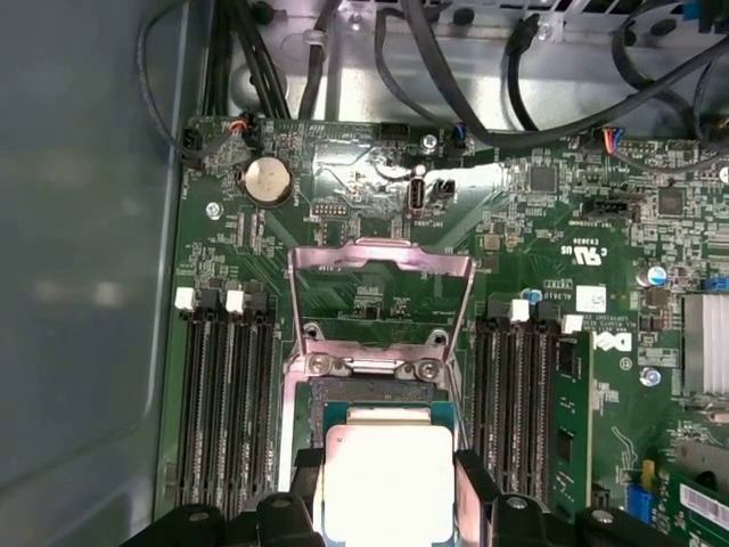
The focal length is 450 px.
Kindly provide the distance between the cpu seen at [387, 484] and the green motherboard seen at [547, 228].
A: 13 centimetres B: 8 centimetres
A
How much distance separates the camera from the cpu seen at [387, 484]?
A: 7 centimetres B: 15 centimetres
B
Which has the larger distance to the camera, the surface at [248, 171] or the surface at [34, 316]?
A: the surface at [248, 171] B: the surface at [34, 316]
A
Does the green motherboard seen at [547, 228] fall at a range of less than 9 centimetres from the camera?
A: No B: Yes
A
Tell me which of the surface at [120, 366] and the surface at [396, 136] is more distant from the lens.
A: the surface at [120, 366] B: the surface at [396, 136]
B
